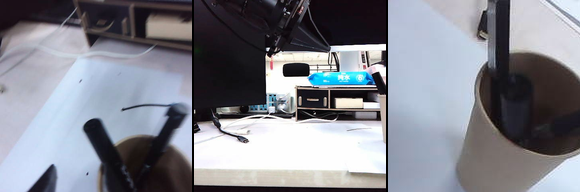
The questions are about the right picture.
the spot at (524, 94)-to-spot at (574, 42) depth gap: 202 millimeters
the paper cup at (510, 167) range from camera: 246 millimeters
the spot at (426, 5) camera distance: 403 millimeters
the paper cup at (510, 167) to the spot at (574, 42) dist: 224 millimeters
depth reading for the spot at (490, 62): 247 millimeters
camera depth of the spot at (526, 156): 228 millimeters
